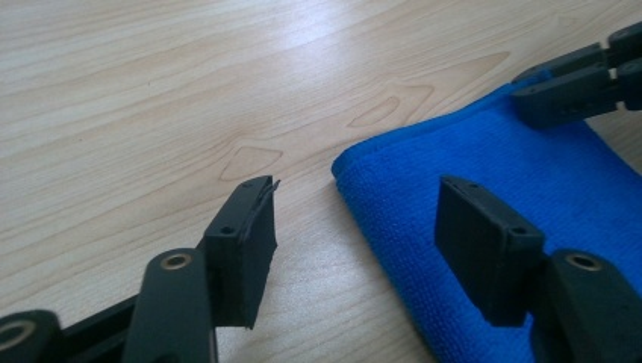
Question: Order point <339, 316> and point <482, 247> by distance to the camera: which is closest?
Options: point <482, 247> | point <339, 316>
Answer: point <482, 247>

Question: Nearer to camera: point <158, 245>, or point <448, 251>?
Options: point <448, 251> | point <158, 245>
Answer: point <448, 251>

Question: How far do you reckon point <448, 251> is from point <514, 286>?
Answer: 2.2 centimeters

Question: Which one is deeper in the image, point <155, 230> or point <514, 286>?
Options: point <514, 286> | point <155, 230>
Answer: point <155, 230>

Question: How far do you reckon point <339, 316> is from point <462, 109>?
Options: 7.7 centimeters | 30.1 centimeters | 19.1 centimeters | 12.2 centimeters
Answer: 12.2 centimeters

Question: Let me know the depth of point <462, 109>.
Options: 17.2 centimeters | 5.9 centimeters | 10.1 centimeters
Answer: 17.2 centimeters

